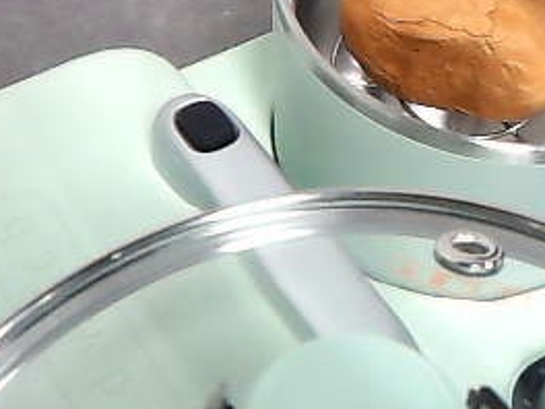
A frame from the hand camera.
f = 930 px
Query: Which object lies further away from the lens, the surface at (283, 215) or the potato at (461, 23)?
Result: potato at (461, 23)
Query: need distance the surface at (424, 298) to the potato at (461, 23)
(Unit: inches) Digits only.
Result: 4.0
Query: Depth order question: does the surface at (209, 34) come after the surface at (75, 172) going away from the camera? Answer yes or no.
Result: yes
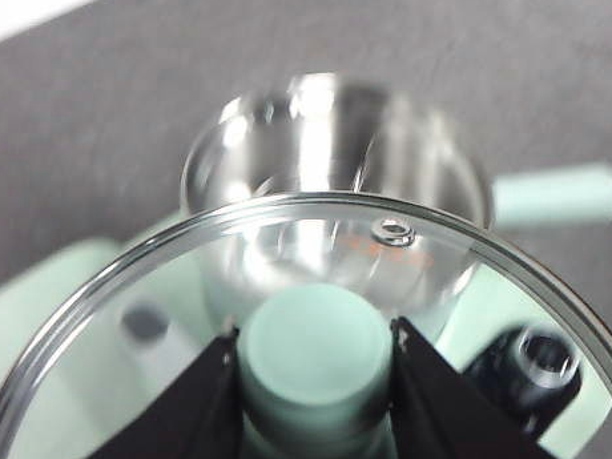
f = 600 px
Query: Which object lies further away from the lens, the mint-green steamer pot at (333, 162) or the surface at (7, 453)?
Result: mint-green steamer pot at (333, 162)
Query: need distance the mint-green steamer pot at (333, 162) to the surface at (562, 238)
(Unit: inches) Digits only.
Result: 8.2
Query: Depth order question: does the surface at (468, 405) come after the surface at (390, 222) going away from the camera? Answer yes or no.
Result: no
